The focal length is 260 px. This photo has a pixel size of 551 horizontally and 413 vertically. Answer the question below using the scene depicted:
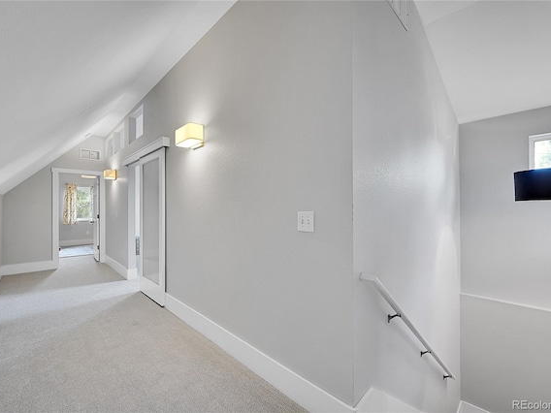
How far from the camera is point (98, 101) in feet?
9.96

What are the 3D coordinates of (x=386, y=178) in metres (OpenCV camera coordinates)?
(0.76, -0.19, 1.82)

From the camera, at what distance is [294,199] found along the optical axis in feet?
5.75

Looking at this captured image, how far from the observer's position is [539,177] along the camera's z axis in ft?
6.77

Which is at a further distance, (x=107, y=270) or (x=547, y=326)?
(x=107, y=270)

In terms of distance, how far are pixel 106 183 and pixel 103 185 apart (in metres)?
0.16

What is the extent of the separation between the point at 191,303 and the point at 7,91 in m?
2.27

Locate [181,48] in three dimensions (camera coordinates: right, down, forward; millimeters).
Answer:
(-1039, -1738, 2819)

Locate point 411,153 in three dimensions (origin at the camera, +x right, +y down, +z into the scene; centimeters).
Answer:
(116, -45, 227)

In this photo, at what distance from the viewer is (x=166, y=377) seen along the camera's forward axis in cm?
191

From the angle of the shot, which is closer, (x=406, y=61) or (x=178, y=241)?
(x=406, y=61)

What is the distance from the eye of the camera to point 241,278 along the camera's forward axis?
2.16 m

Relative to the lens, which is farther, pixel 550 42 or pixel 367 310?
pixel 550 42

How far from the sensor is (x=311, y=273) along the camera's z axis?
1.65 meters

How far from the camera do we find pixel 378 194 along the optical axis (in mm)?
1716

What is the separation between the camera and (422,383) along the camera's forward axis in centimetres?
245

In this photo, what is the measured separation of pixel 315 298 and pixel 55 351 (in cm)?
236

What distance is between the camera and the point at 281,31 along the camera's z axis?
1828 mm

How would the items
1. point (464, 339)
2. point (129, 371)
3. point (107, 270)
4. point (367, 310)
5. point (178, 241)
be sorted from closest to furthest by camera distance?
point (367, 310)
point (129, 371)
point (178, 241)
point (464, 339)
point (107, 270)

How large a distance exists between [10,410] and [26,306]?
230cm

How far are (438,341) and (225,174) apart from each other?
3121 millimetres

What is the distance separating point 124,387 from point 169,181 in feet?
7.07

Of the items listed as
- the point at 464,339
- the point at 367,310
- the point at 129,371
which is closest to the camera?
the point at 367,310
